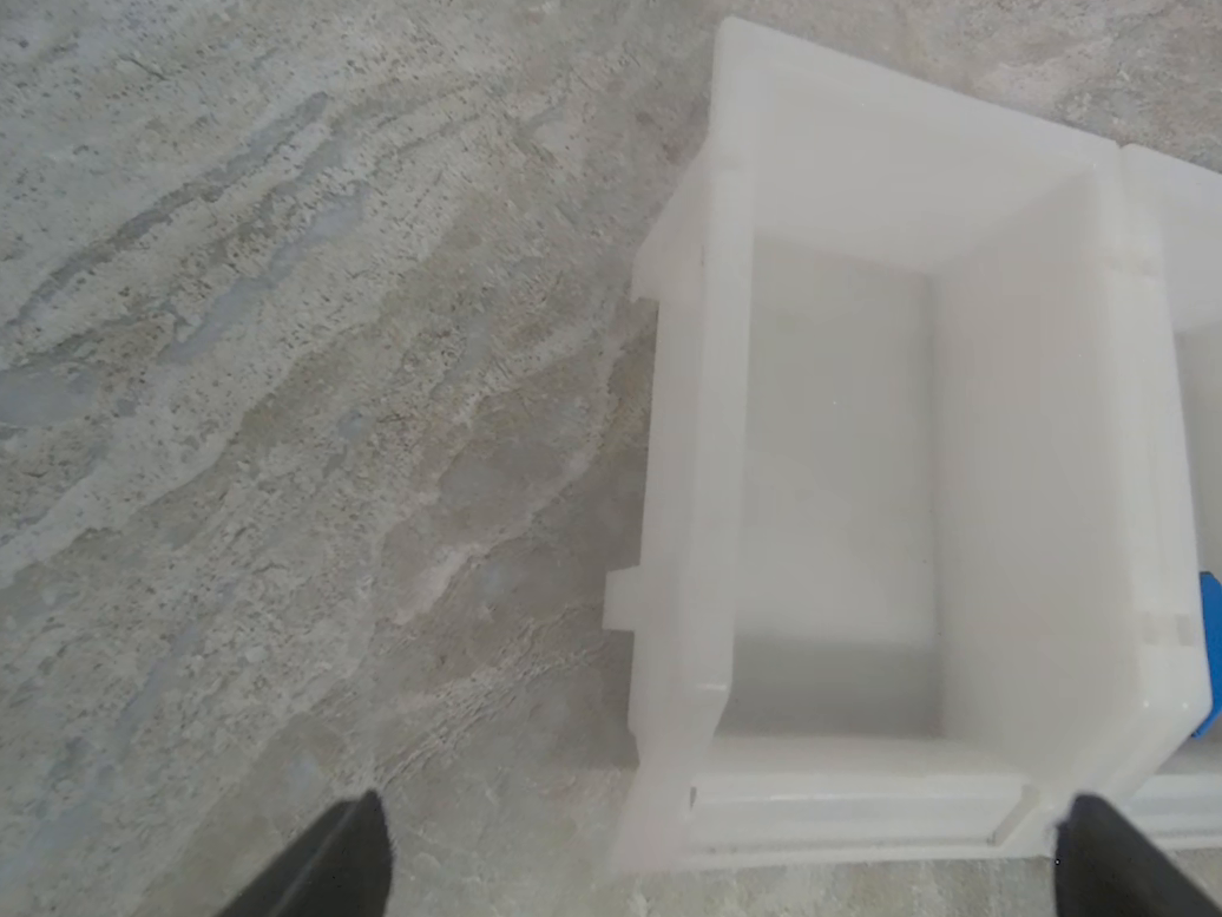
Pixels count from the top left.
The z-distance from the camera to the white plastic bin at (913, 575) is 0.26m.
